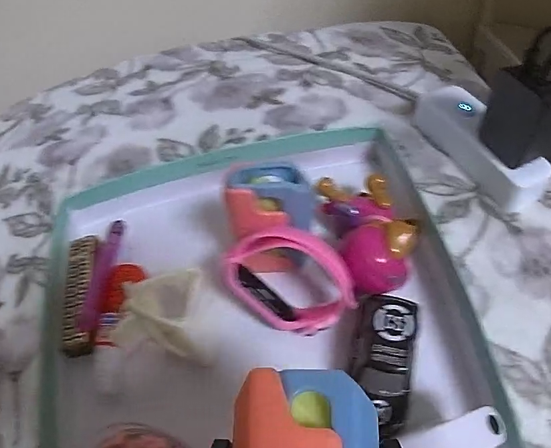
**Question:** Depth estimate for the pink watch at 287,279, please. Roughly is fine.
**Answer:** The range from the camera to the pink watch at 287,279 is 9in.

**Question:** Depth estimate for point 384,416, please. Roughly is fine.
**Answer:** The range from the camera to point 384,416 is 7in.

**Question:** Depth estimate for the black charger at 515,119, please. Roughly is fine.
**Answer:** The range from the camera to the black charger at 515,119 is 9in.

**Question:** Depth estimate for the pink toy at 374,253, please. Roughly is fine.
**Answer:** The range from the camera to the pink toy at 374,253 is 8in.

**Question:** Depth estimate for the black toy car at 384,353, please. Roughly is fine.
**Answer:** The range from the camera to the black toy car at 384,353 is 7in.

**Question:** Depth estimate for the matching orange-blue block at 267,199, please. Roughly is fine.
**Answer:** The range from the camera to the matching orange-blue block at 267,199 is 8in.

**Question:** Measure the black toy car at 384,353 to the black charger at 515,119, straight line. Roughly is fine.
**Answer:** The estimated distance from the black charger at 515,119 to the black toy car at 384,353 is 7in.

